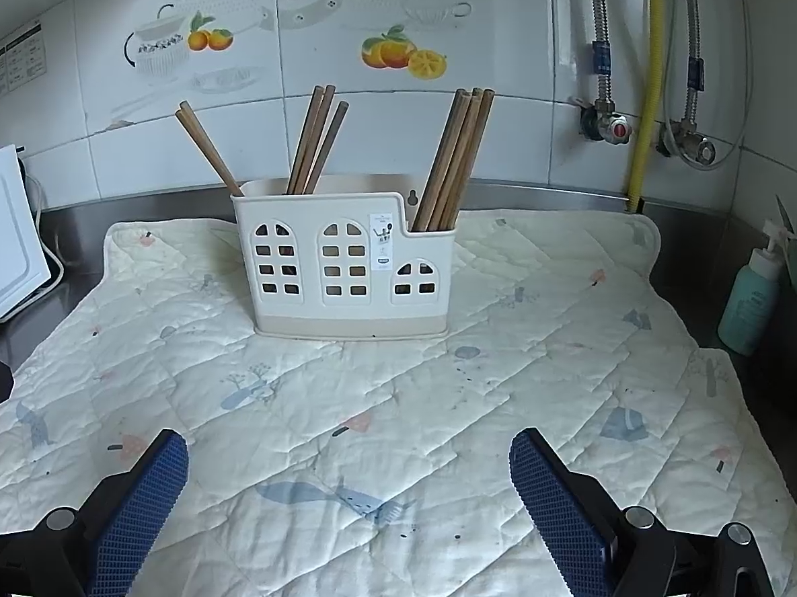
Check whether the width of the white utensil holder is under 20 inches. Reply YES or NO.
YES.
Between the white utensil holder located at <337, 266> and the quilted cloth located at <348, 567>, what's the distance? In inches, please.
About 9.5 inches.
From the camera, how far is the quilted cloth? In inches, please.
About 8.0 inches.
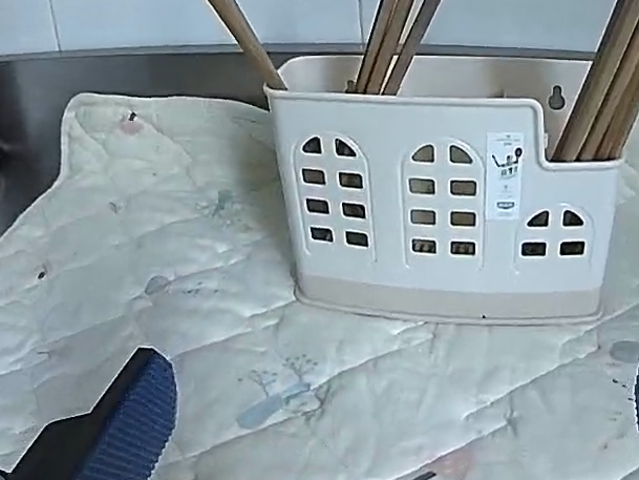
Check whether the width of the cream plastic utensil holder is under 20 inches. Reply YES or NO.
YES.
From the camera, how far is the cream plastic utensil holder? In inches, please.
About 13.7 inches.
